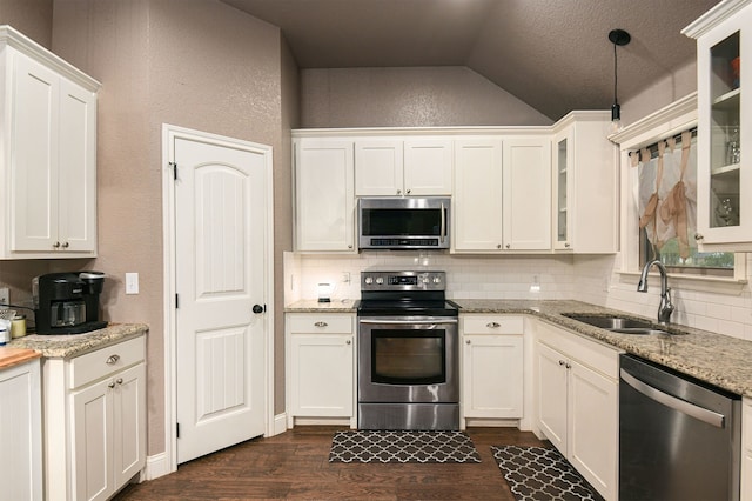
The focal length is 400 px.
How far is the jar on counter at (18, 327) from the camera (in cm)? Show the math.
Opposite edges: (18, 315), (18, 338)
Physical size ≈ 11.8 cm
Size in the image = 338 − 315 = 23 px
Distance = focal length × physical size / size in the image = 400 × 11.8 / 23 = 205.2 cm
